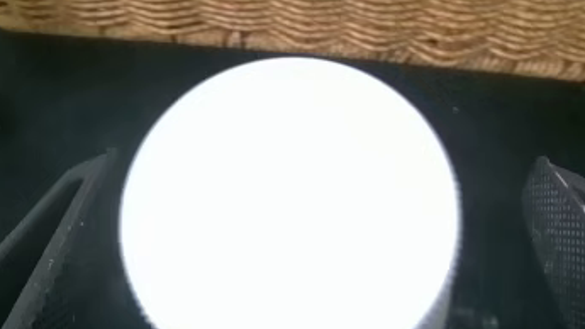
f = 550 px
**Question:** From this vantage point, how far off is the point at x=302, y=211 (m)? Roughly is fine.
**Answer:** 0.07 m

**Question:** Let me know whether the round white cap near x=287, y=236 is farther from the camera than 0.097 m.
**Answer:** no

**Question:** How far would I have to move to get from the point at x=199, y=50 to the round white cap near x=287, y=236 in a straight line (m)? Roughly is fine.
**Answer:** 0.19 m

